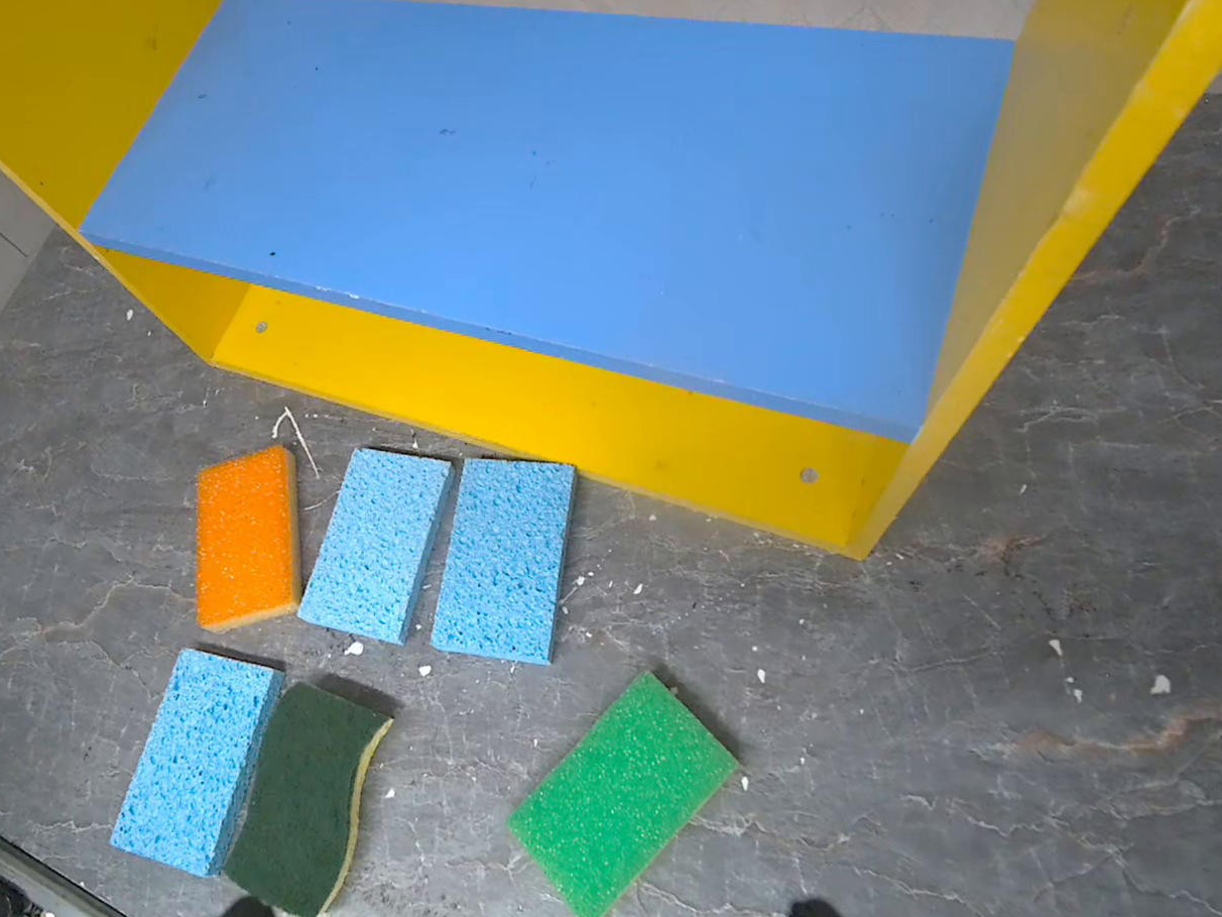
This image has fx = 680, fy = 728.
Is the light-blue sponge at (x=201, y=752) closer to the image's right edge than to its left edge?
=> no
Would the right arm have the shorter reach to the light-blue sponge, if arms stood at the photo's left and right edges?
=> no
